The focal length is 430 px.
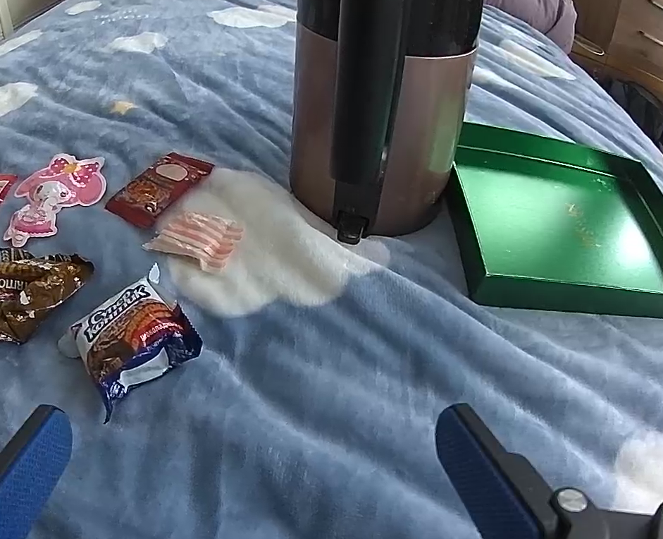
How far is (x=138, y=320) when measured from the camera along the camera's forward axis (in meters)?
0.235

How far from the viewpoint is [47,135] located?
0.397m

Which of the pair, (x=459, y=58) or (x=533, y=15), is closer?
(x=459, y=58)

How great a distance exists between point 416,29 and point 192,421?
263 millimetres

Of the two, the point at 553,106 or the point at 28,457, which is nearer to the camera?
the point at 28,457

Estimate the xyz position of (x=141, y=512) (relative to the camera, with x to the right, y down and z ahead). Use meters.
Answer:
(-0.096, 0.130, 0.188)

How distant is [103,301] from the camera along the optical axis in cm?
27.5

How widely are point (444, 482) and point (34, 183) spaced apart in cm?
42.2

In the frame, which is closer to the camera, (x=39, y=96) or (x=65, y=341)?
(x=65, y=341)

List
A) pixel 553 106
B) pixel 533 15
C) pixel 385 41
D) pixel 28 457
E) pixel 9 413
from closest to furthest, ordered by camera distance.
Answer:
pixel 28 457
pixel 385 41
pixel 9 413
pixel 553 106
pixel 533 15

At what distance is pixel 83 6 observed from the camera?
81.4cm

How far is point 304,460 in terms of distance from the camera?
0.709 feet

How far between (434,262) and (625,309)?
18.3 cm

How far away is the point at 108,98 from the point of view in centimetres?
44.7

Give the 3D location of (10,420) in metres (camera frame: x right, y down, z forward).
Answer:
(-0.198, 0.096, 0.206)

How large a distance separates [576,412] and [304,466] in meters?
0.189

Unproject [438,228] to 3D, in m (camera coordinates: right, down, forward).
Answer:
(0.094, -0.036, 0.372)

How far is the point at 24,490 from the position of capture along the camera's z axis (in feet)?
0.221

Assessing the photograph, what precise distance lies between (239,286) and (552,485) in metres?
0.248

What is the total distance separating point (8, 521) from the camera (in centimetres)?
5.8

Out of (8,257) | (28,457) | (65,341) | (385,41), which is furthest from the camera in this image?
(8,257)

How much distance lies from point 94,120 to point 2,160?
0.117 m

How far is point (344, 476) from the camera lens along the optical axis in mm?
212
